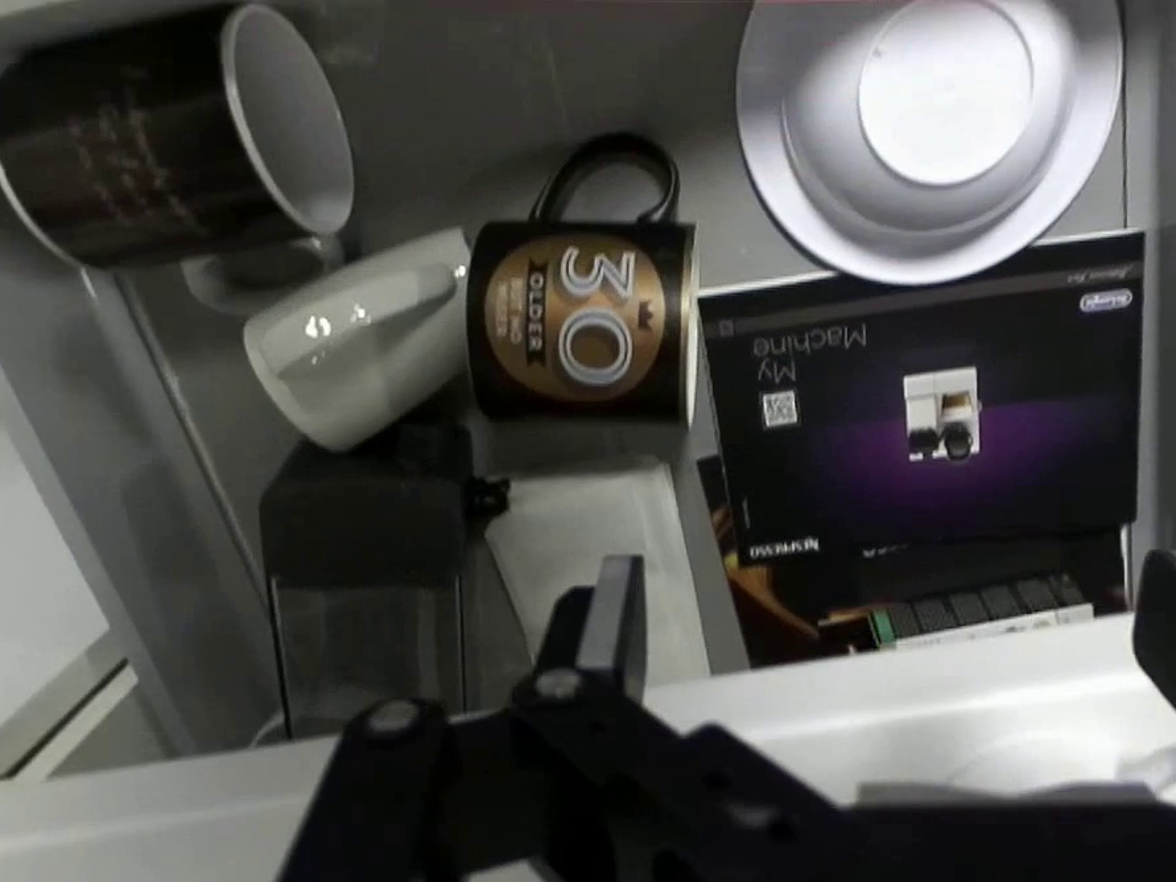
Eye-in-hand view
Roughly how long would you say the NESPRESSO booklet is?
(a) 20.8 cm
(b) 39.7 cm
a

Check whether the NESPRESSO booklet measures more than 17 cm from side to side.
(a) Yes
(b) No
b

